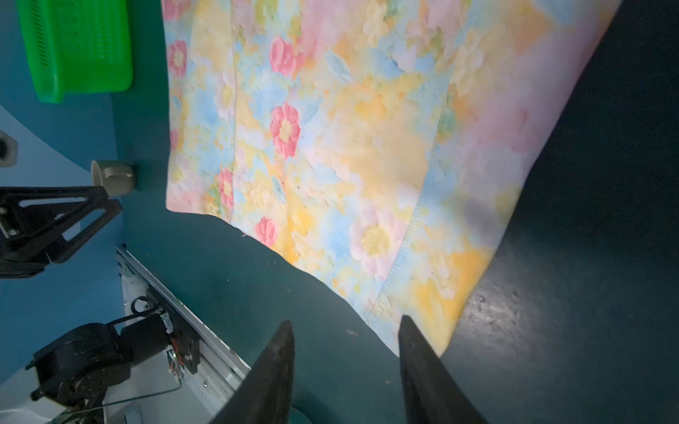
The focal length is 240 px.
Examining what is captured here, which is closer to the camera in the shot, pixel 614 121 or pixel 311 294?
pixel 614 121

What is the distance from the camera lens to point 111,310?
623 mm

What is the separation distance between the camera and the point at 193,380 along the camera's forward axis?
0.407m

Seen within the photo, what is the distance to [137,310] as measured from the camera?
47.8 centimetres

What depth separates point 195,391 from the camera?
0.410m

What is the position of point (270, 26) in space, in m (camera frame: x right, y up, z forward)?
(-0.060, 0.136, 0.201)

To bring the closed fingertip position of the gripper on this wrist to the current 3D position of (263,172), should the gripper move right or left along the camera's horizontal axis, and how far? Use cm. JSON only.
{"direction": "left", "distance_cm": 7.5}

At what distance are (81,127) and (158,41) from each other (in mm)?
326

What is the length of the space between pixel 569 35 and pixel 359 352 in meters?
0.236

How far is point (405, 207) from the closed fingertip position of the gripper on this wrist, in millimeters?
87

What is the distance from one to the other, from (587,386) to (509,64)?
0.161m

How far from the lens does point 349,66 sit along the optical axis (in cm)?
16.6

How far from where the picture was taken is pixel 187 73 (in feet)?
0.915

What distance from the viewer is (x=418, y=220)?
15.2cm

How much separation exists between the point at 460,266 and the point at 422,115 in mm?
89

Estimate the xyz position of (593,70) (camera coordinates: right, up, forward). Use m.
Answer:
(0.118, 0.055, 0.111)

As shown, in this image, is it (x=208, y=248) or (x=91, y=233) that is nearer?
(x=91, y=233)

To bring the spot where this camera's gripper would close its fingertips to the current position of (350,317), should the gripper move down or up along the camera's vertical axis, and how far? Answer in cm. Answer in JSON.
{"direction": "down", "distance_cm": 4.7}

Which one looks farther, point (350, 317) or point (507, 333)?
point (350, 317)

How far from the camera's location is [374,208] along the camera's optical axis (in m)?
0.168

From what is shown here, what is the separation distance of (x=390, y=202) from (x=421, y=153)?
36 millimetres

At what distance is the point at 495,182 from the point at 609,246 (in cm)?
5.6

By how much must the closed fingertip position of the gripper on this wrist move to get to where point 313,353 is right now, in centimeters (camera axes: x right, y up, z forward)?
(-2.6, -9.6, 14.2)

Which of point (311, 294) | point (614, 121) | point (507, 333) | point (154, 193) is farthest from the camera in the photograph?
point (154, 193)

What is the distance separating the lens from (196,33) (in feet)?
0.845

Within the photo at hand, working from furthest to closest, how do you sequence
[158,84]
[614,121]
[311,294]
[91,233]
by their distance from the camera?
[158,84], [91,233], [311,294], [614,121]

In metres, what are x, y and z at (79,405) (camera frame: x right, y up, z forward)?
(-0.340, -0.255, 0.310)
